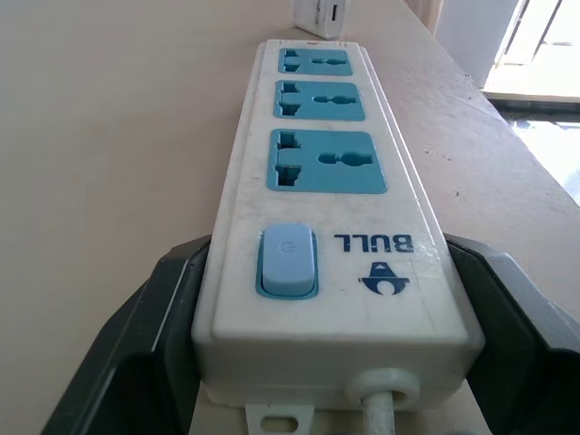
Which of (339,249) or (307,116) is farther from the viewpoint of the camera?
(307,116)

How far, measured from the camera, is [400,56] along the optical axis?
276 mm

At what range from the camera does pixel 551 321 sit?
0.200ft

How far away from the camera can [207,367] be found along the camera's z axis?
74 millimetres

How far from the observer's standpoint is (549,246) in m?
0.136

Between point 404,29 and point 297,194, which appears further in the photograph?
point 404,29

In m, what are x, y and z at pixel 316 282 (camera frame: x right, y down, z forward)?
(0.005, 0.013, 0.075)

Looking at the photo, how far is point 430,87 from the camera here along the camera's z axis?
0.778ft

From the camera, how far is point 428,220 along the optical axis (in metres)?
0.091

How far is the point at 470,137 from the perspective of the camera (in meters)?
0.193

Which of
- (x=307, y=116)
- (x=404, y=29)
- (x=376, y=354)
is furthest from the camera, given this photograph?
(x=404, y=29)

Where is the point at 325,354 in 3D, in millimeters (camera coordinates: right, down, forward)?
(7, 26, 70)

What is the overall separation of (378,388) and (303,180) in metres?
0.055

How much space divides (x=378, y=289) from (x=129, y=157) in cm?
13.2

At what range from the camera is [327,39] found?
30.2cm

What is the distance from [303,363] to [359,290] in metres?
0.018

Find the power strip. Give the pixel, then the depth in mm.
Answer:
(330, 208), 94 mm

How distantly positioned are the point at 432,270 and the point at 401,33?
0.982 ft
